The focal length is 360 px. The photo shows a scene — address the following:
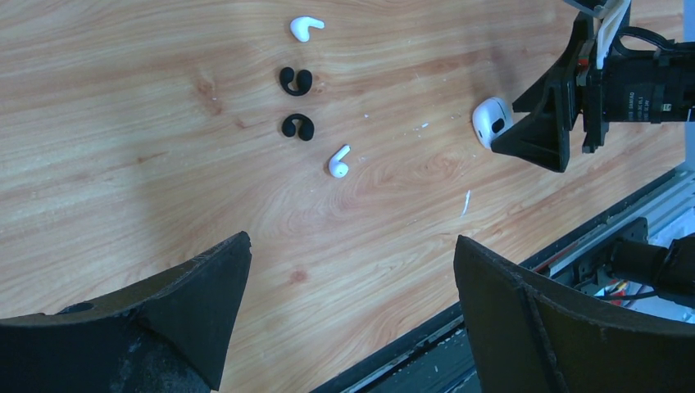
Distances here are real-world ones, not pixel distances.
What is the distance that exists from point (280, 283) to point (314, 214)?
69 millimetres

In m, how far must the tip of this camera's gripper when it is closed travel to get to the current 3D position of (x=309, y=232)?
0.178

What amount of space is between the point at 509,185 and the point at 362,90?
9.11 inches

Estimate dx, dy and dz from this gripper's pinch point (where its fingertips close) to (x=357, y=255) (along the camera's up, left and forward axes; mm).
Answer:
(-37, -5, 200)

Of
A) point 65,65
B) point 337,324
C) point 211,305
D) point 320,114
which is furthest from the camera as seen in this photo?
point 337,324

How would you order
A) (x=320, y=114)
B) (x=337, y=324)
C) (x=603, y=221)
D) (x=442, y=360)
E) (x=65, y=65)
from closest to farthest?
(x=65, y=65) → (x=320, y=114) → (x=337, y=324) → (x=442, y=360) → (x=603, y=221)

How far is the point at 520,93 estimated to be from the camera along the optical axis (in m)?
0.431

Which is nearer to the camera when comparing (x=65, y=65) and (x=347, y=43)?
(x=65, y=65)

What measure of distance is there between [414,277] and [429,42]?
0.246 metres

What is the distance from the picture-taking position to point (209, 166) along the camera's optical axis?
0.908ft

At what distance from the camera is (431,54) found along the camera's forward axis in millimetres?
363

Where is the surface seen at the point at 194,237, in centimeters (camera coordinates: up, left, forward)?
(-3.0, 12.5, 27.7)

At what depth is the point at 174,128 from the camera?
262 millimetres

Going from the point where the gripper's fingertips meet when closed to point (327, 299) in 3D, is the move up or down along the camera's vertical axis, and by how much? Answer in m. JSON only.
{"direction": "down", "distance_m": 0.078}

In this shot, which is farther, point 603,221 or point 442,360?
point 603,221

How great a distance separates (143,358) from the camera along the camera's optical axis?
0.073 metres

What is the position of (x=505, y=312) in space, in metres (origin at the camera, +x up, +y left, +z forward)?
(-0.032, -0.043, 0.099)

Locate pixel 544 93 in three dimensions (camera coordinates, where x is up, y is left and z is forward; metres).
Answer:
(0.088, -0.159, 0.293)

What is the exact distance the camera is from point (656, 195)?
630 millimetres

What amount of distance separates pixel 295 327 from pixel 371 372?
0.372 ft

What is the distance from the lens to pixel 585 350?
6.6 centimetres

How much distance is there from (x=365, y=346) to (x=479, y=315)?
10.77 inches

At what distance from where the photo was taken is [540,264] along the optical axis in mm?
493

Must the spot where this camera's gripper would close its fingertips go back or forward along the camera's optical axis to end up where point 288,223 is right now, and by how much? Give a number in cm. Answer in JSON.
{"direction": "forward", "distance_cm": 16.3}

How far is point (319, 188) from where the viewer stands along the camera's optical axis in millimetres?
322

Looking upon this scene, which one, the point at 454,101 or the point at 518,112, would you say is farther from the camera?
the point at 518,112

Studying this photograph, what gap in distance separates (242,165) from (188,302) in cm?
20.8
